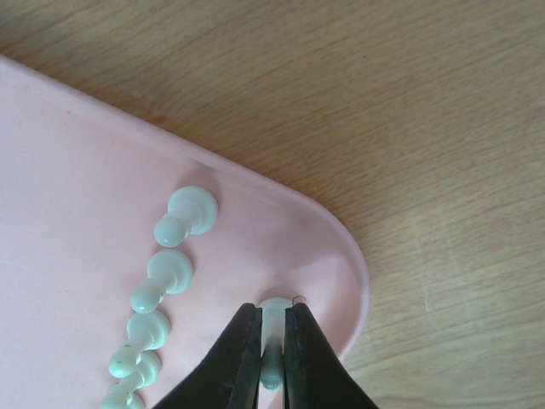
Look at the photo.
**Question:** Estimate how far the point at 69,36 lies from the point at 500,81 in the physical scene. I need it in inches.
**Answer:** 5.0 in

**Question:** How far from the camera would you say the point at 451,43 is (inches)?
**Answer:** 3.5 in

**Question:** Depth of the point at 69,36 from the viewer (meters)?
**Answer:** 0.101 m

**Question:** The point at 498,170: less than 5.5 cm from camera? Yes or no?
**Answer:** No

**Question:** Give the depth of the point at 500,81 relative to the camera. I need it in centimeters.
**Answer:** 9.0 cm

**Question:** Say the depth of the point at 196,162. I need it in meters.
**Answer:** 0.105 m

